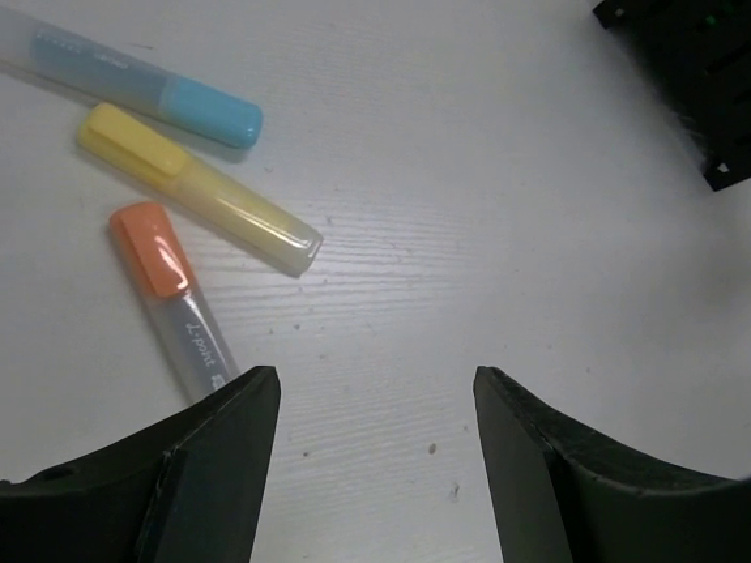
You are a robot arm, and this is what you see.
Give me the fingertip distance to the orange-capped highlighter at (180, 316).
Answer:
12.0 cm from the fingertips.
